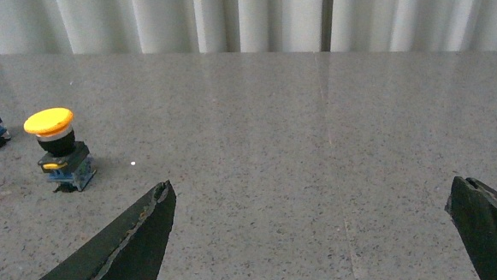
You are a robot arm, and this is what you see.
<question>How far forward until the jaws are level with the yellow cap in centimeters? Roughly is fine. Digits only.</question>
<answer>17</answer>
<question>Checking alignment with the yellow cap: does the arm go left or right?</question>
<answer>left</answer>
